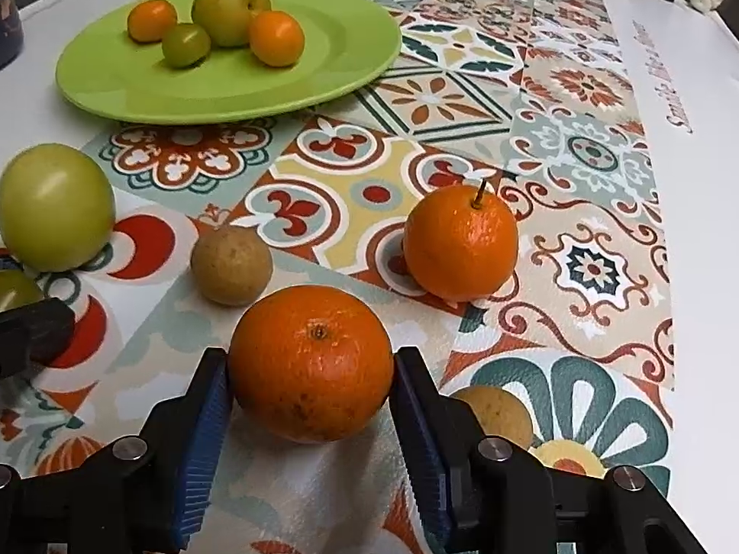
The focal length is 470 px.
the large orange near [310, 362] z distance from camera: 4.1 in
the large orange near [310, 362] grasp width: 1.6 in
